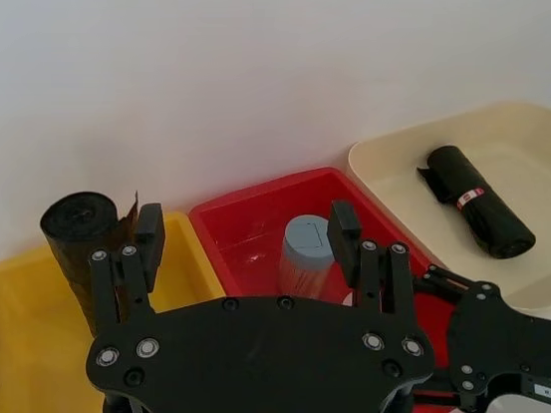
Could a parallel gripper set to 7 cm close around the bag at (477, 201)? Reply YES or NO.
YES
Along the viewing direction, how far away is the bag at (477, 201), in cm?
48.6 cm
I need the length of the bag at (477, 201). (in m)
0.176 m
